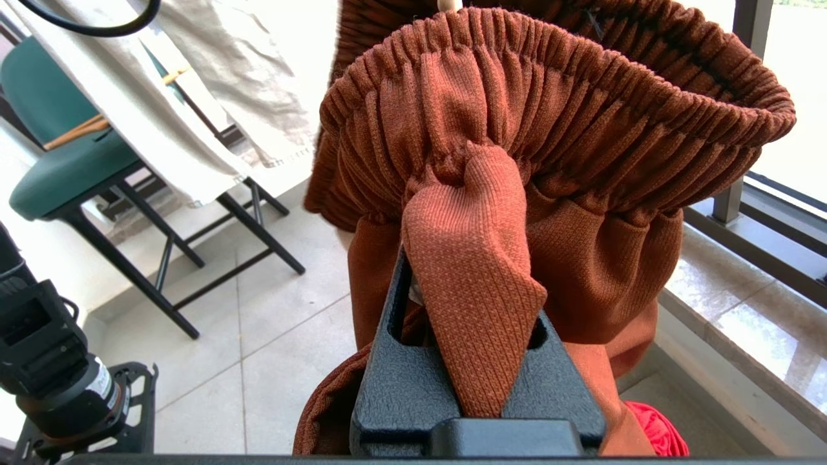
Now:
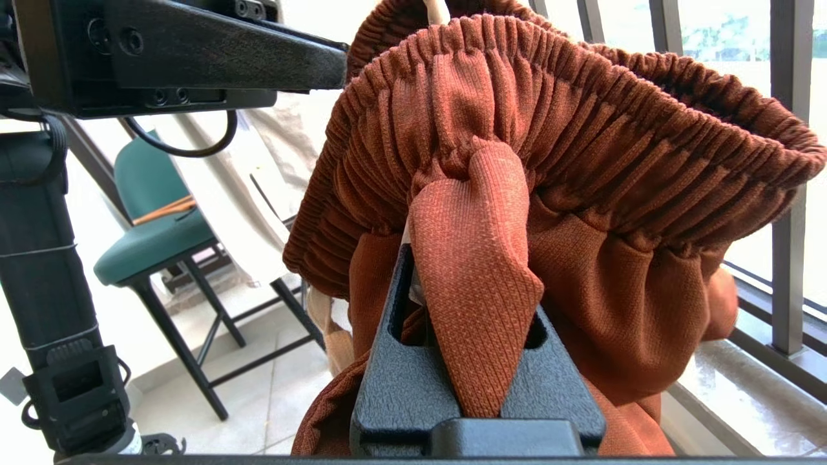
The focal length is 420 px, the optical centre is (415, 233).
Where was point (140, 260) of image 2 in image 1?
[64, 189]
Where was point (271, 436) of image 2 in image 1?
[245, 347]
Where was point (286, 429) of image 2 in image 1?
[260, 340]
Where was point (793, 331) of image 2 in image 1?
[732, 201]
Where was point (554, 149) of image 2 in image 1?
moved
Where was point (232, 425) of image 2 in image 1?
[205, 342]
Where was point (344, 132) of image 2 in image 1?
moved
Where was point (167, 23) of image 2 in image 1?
out of view
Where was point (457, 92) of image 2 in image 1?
moved
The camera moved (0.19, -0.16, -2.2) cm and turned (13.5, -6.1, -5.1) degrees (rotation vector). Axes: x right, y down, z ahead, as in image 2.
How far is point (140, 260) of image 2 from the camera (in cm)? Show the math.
Match in image 1: (64, 189)
Lens distortion: small
Corrected for the turn = (64, 189) rotated by (-13.5, 6.1, 5.1) degrees = (136, 261)
Parallax in x = 136 - 140 = -4 px, too small to triangulate
Depth by eye ≈ 116.4 cm
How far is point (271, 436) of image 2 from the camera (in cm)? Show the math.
Match in image 1: (245, 347)
Lens distortion: small
Corrected for the turn = (245, 347) rotated by (-13.5, 6.1, 5.1) degrees = (268, 440)
Parallax in y = 440 - 436 = 4 px, too small to triangulate
Depth by eye ≈ 120.3 cm
